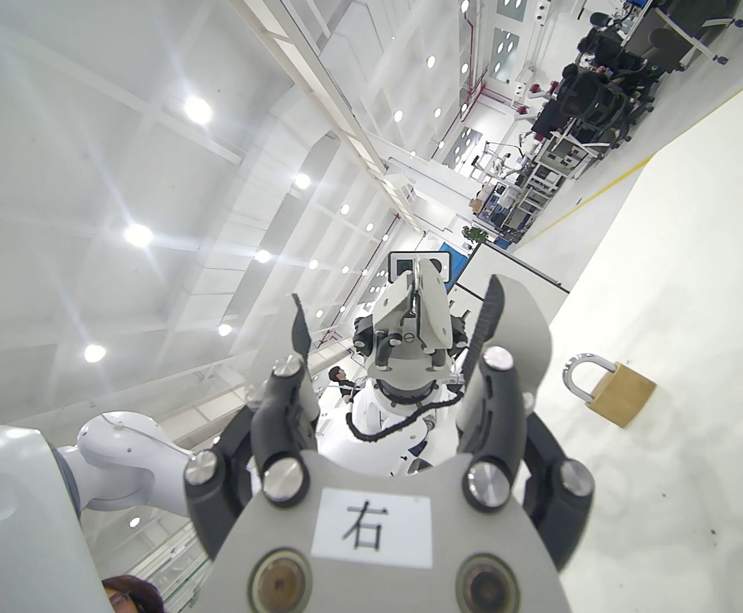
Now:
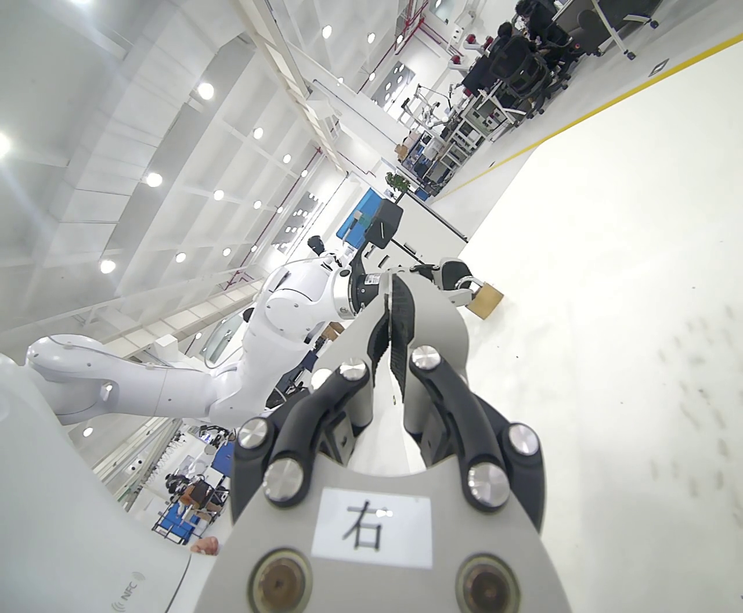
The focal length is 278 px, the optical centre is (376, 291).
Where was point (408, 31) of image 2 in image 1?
[471, 99]
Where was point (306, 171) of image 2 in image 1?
[386, 235]
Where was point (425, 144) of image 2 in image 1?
[499, 194]
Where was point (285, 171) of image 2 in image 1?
[369, 238]
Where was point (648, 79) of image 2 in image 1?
out of view
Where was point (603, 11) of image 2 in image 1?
[678, 23]
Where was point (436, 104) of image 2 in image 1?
[507, 155]
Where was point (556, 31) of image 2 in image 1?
[627, 58]
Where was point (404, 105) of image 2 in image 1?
[474, 163]
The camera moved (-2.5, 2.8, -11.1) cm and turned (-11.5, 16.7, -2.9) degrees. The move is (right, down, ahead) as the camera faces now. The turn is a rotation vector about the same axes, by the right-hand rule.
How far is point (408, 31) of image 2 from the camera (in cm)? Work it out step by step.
Match in image 1: (471, 99)
Lens distortion: too large to triangulate
Depth by eye ≈ 560.3 cm
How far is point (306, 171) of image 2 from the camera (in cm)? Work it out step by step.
Match in image 1: (386, 235)
Lens distortion: small
Without the rotation = (386, 235) rotated by (11.5, -16.7, 2.9) degrees = (306, 169)
Parallax in y = 169 − 171 = -2 px, too small to triangulate
Depth by eye ≈ 618.1 cm
